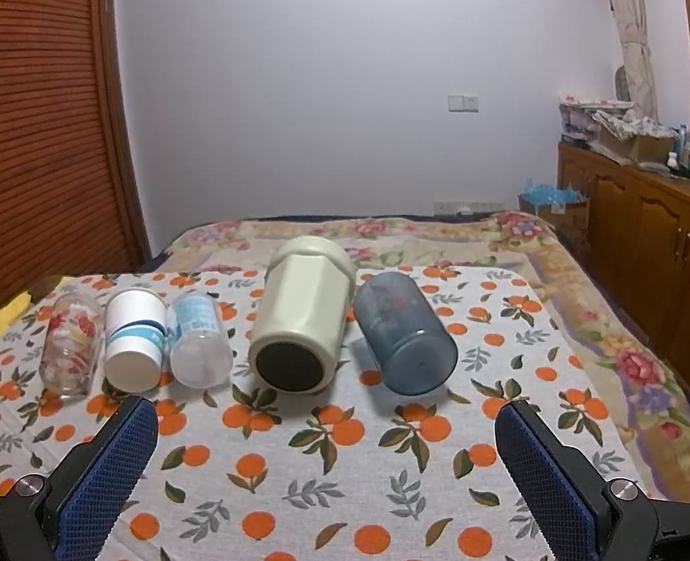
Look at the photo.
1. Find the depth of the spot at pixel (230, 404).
Somewhere near 0.31 meters.
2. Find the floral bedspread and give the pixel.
(371, 235)
